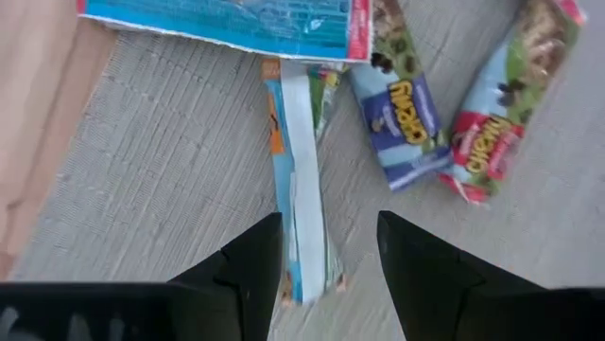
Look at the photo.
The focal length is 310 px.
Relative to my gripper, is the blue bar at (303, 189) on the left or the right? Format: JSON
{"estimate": "left"}

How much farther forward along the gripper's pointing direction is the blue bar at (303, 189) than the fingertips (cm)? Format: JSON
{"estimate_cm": 4.8}

